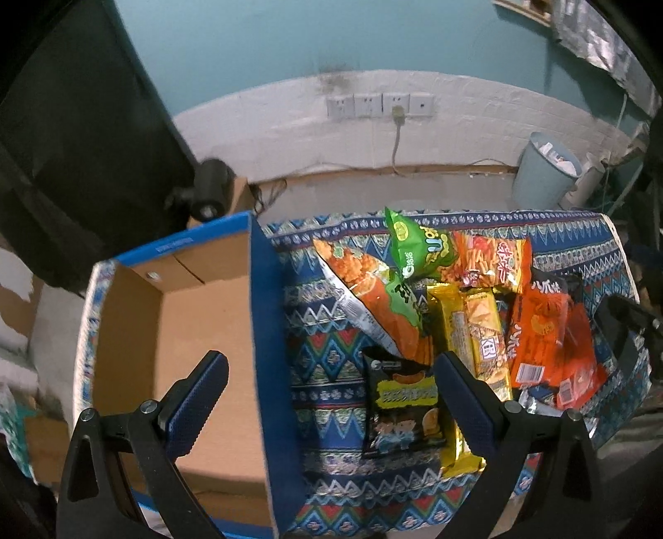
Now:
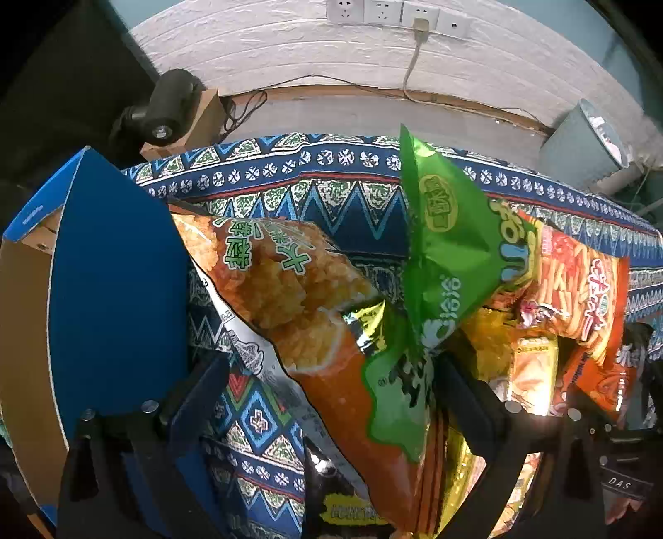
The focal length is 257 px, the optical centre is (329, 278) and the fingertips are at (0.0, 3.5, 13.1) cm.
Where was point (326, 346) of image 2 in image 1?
[370, 284]
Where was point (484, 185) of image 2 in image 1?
[435, 225]
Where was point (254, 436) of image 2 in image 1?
[331, 368]
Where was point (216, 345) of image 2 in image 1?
[304, 323]
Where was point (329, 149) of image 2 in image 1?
[355, 221]
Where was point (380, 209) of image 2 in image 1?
[383, 246]
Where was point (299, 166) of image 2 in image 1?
[341, 230]
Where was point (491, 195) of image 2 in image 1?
[439, 229]
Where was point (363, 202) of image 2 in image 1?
[374, 244]
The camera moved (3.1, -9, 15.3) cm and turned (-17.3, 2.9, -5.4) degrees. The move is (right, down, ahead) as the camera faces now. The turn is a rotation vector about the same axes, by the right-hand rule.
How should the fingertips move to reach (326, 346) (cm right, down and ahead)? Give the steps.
Same point in image 1: (370, 284)
Lens distortion: small
With the camera's turn undone = (370, 284) rotated by (17.3, -2.9, 5.4) degrees = (361, 208)
Shift in y = 208 − 346 = -138 px
Pixels from centre = 208 − 278 = -70 px
Depth = (focal length × move down − pixels from centre × move ahead) / shift = (257 × (-9) − (-70) × 15.3) / (-138) = (-2313 − (-1071)) / (-138) = -1242 / (-138) = 9.0 cm
Right of the camera = (x − centre x) × depth / focal length = (326 − 329) × 9.0 / 257 = -0.1 cm
Down from the camera = (y − centre y) × depth / focal length = (346 − 278) × 9.0 / 257 = 2.4 cm
Offset = (right, down, depth) − fingertips = (-0.1, 2.4, 9.0) − (0.0, 3.5, 13.1) = (-0.1, -1.1, -4.1) cm
Between the fingers? no
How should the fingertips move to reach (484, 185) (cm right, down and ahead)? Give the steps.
Same point in image 1: (435, 225)
Lens distortion: too large to triangulate
Depth by eye ≈ 15.5 cm
Right of the camera ≈ 11.5 cm
Down from the camera ≈ -6.9 cm
Offset = (right, down, depth) − fingertips = (11.5, -6.9, 15.5) − (0.0, 3.5, 13.1) = (11.5, -10.4, 2.4) cm
Between the fingers? no
